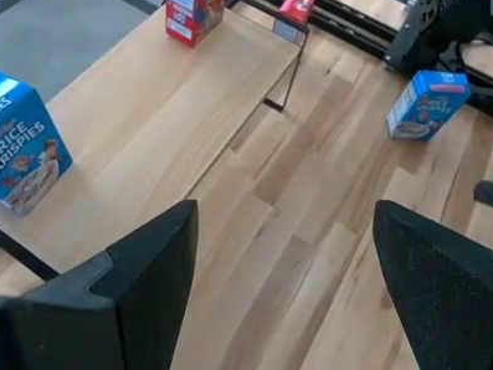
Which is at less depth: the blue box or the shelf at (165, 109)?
the shelf
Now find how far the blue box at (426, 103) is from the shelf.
roughly 38.6 centimeters
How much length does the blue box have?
roughly 13.9 centimeters
